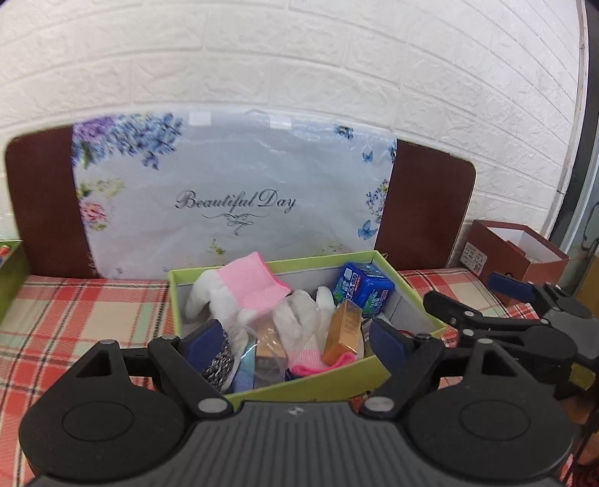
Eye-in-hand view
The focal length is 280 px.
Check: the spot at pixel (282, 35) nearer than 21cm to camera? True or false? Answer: False.
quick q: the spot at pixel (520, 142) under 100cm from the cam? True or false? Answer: True.
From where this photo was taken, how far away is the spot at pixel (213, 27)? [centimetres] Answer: Around 28cm.
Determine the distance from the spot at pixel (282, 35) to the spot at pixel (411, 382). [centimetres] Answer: Around 40cm.
